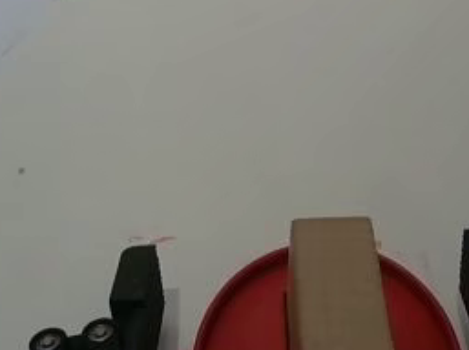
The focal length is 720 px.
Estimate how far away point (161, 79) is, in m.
0.246
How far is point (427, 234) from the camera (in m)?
0.207
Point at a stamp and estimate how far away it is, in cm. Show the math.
Pixel: (342, 316)
Opposite edges: (289, 317), (385, 310)
Apparent span = √((385 − 289)² + (317 − 310)²) = 96 px
Physical span ≈ 2.1 cm
Depth = focal length × physical span ÷ apparent span = 720 × 2.1 ÷ 96 = 15.8 cm
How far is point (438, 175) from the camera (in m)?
0.221
